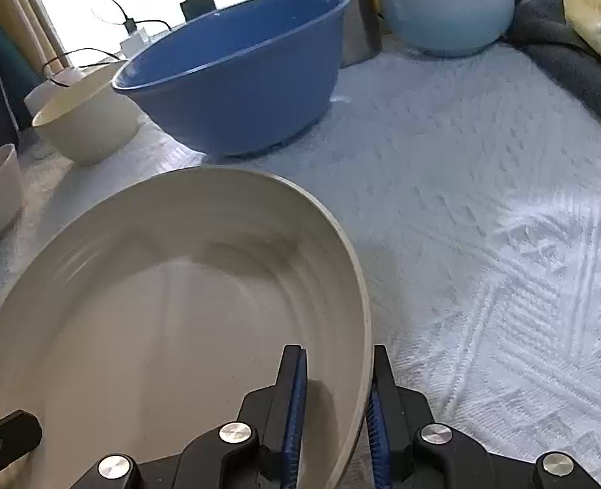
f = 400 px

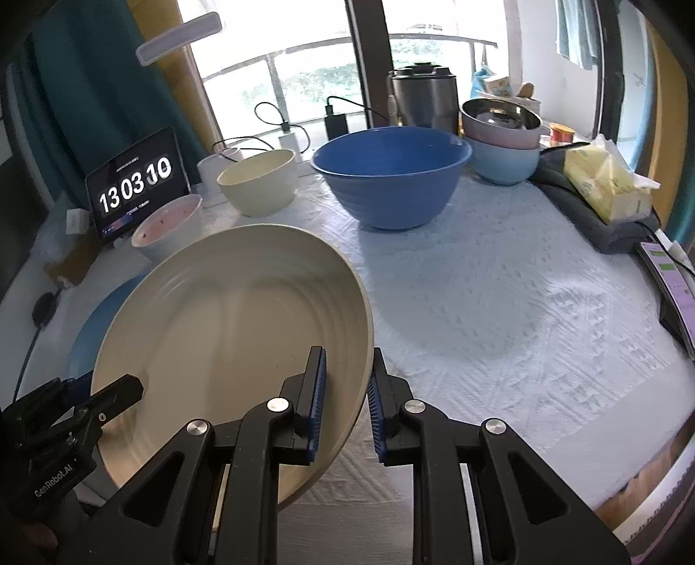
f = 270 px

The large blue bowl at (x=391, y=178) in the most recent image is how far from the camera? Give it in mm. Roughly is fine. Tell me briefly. 193 millimeters.
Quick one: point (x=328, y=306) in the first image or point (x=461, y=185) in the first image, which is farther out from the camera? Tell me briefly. The farther one is point (x=461, y=185) in the first image.
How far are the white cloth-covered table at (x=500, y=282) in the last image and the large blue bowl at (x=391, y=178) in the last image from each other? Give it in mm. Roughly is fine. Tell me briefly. Somewhere around 130 millimeters.
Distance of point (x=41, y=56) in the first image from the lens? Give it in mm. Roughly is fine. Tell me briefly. Close to 439 millimeters.
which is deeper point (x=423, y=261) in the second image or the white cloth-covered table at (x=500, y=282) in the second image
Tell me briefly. It would be point (x=423, y=261) in the second image.
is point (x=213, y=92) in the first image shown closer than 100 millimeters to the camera no
